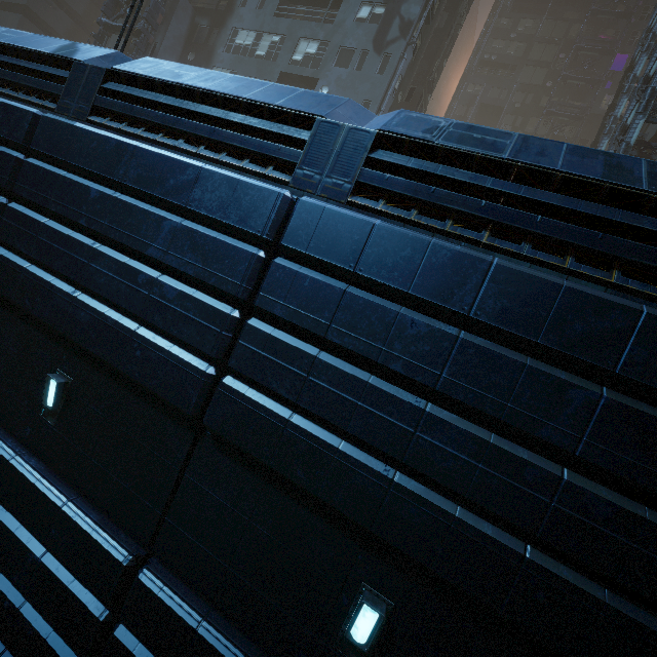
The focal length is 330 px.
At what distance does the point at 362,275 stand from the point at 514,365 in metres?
2.05

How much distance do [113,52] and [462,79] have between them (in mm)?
53506

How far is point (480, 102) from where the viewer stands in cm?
4209

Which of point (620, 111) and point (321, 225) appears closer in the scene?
point (321, 225)

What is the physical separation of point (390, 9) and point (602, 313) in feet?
83.0

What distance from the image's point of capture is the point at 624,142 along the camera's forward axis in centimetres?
1700

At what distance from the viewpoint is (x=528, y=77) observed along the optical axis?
4081 cm

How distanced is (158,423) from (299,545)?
2834 mm

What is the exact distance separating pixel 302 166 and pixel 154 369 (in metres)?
3.90

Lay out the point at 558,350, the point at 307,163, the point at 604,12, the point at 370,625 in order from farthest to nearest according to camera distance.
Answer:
the point at 604,12, the point at 307,163, the point at 370,625, the point at 558,350

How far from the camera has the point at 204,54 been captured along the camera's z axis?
23922 mm

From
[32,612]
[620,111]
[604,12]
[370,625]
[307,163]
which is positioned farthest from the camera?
[604,12]

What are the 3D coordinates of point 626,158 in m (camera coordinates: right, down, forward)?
(3.96, -2.26, 4.37)

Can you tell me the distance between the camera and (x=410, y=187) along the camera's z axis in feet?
15.2

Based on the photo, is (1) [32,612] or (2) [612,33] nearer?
(1) [32,612]

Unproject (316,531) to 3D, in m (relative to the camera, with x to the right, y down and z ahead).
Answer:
(-0.16, 2.68, 4.35)

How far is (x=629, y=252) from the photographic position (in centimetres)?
380

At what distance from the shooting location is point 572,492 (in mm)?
3393

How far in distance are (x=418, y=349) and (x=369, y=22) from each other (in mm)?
25449

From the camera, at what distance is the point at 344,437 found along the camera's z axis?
433 centimetres

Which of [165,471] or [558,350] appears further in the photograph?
[165,471]

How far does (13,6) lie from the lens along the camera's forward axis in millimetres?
32031

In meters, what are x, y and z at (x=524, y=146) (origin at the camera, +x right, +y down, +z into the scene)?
(2.72, -2.54, 4.57)
